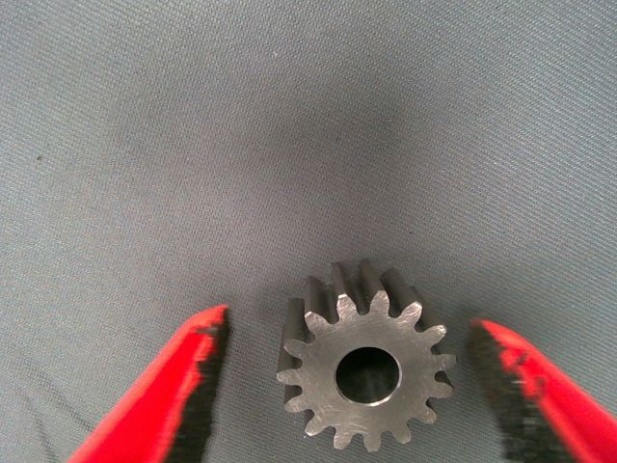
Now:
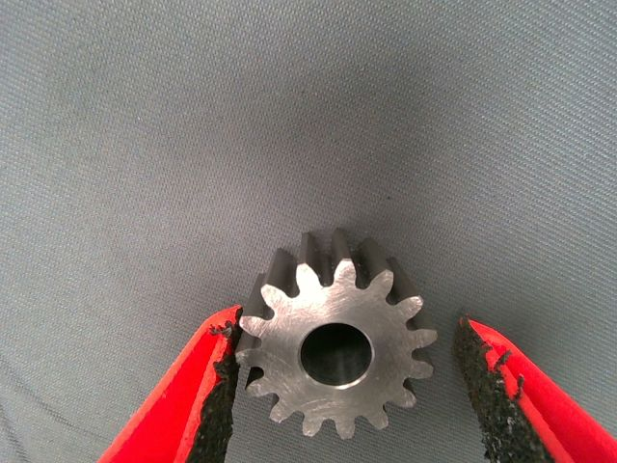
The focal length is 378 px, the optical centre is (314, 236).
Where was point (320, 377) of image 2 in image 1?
[351, 395]
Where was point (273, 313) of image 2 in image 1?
[313, 337]
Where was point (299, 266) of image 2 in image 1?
[339, 297]
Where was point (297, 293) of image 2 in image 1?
[336, 320]
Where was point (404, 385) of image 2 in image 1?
[427, 403]
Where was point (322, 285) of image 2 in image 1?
[359, 313]
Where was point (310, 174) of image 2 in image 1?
[341, 211]
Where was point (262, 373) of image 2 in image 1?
[301, 391]
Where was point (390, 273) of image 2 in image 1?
[419, 305]
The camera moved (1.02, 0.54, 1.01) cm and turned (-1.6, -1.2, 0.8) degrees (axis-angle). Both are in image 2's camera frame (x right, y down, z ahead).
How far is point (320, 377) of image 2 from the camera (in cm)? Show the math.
Same point in image 1: (351, 395)
Lens distortion: small
With the camera's turn undone = (351, 395) rotated by (1.6, 1.2, -0.8) degrees = (361, 382)
Shift in x = 361 − 320 = 41 px
Pixels from centre = 361 − 314 = 47 px
Depth = (focal length × move right − pixels from centre × move ahead) / shift = (378 × 1.02 − 47 × 1.01) / 41 = (385.56 − 47.47) / 41 = 338.09 / 41 = 8.2 cm
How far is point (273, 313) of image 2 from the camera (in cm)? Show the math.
Same point in image 1: (313, 337)
Lens distortion: small
With the camera's turn undone = (313, 337) rotated by (1.6, 1.2, -0.8) degrees = (322, 326)
Shift in x = 322 − 273 = 49 px
Pixels from centre = 322 − 314 = 8 px
Depth = (focal length × move right − pixels from centre × move ahead) / shift = (378 × 1.02 − 8 × 1.01) / 49 = (385.56 − 8.08) / 49 = 377.48 / 49 = 7.7 cm
